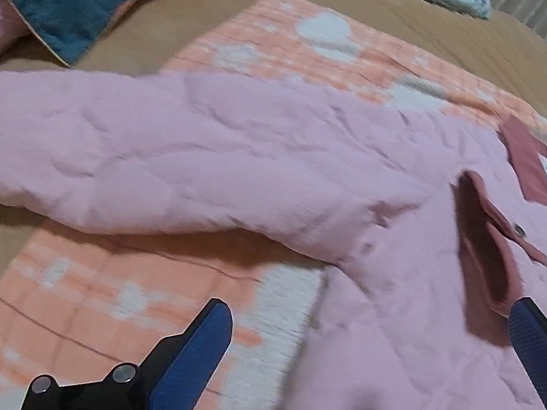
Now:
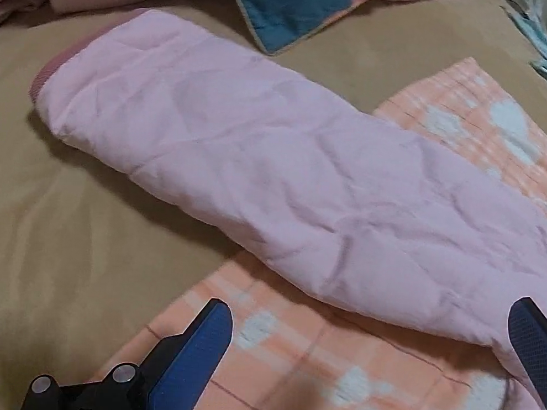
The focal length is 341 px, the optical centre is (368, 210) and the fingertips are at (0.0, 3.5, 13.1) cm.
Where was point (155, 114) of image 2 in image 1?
out of view
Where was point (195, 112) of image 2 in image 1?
out of view
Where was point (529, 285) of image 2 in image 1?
[314, 164]
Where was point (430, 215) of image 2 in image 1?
[177, 132]
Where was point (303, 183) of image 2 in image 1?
[66, 147]
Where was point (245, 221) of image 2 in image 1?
[24, 190]
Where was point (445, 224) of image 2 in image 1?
[193, 134]
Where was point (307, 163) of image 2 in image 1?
[71, 132]
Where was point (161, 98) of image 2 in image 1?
out of view
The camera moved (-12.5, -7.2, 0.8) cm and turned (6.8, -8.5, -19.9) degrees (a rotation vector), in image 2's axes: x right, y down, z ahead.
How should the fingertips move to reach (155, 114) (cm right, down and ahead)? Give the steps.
Same point in image 1: out of view, so can't triangulate
Estimated depth ≈ 16.5 cm
Right of the camera ≈ -12.4 cm
Down from the camera ≈ -5.6 cm
Offset = (right, down, depth) − fingertips = (-12.4, -5.6, 16.5) − (0.0, 3.5, 13.1) = (-12.4, -9.1, 3.4) cm
Between the fingers? no
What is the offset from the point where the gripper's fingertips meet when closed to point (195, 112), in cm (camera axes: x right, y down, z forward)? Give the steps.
Same point in image 1: out of view, so can't triangulate
Estimated depth ≈ 17.8 cm
Right of the camera ≈ -10.3 cm
Down from the camera ≈ -5.8 cm
Offset = (right, down, depth) − fingertips = (-10.3, -5.8, 17.8) − (0.0, 3.5, 13.1) = (-10.3, -9.3, 4.7) cm
Between the fingers? no
